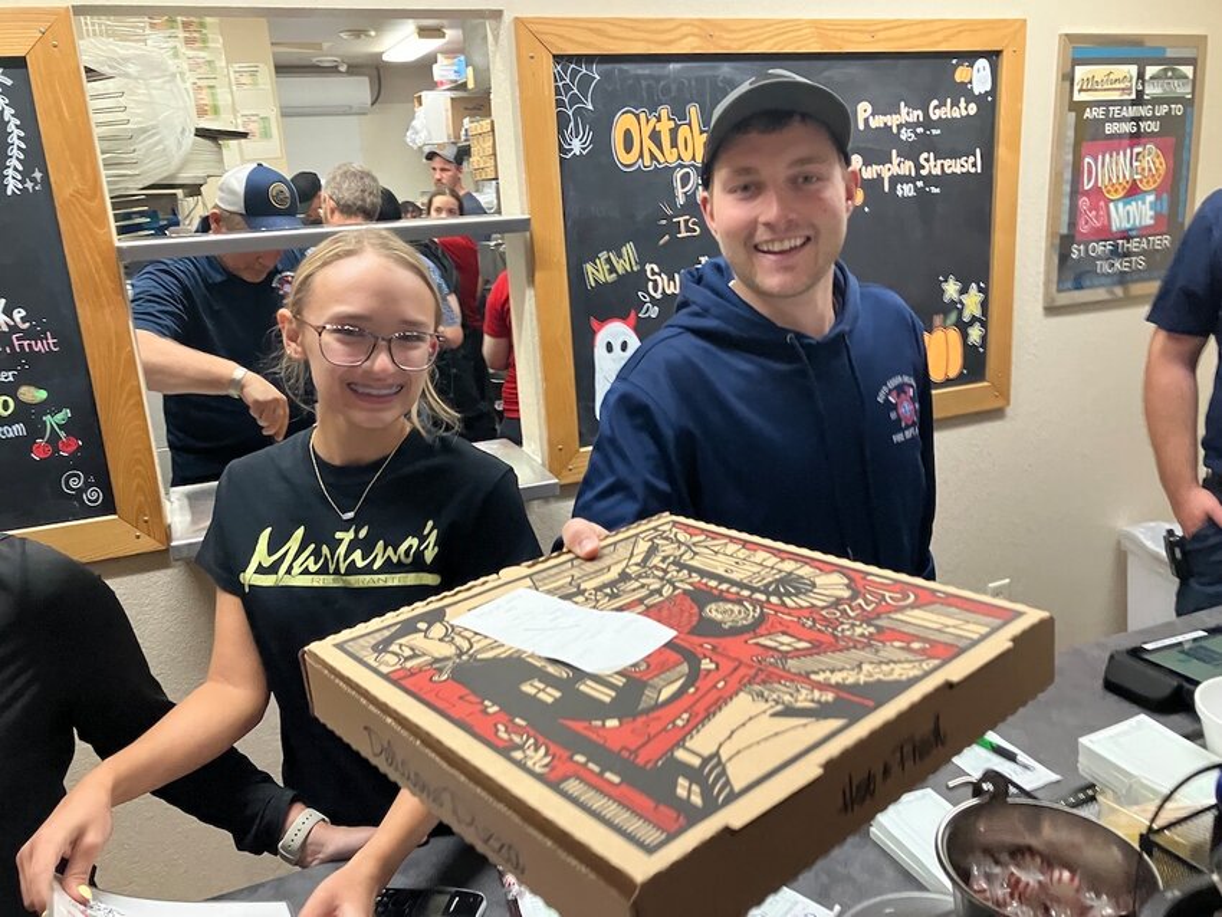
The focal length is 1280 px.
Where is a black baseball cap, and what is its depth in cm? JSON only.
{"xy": [777, 101], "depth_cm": 131.0}
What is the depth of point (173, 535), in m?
1.828
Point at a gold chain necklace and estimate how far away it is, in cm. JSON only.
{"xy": [367, 487], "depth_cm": 136.6}
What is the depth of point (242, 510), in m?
1.385
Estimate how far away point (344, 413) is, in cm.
135.2
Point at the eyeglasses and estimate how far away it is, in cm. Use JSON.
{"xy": [367, 341], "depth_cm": 131.9}
